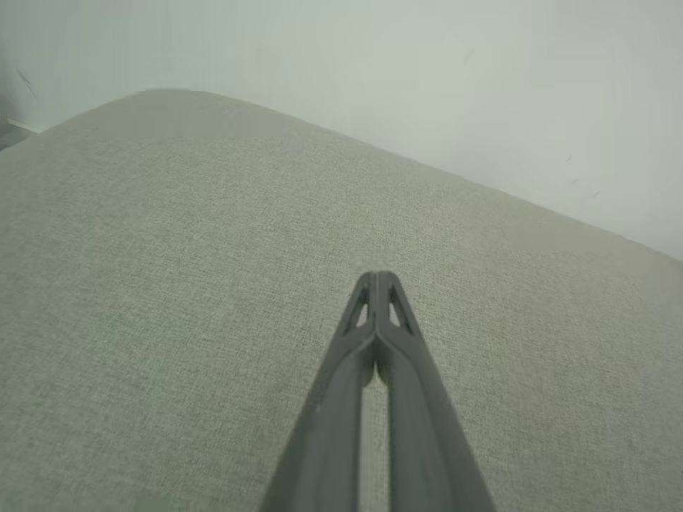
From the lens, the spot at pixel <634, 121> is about forty-nine centimetres away.
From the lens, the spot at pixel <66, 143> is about twenty-nine centimetres away.
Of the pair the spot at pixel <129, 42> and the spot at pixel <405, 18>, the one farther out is the spot at pixel <129, 42>.
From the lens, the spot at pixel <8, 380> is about sixteen centimetres away.
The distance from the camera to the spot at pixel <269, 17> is fifty-one centimetres.
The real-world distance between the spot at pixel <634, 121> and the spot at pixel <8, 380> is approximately seventy-four centimetres.
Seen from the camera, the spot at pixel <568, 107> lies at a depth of fifty centimetres.
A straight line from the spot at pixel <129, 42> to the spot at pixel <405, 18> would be forty-five centimetres long.
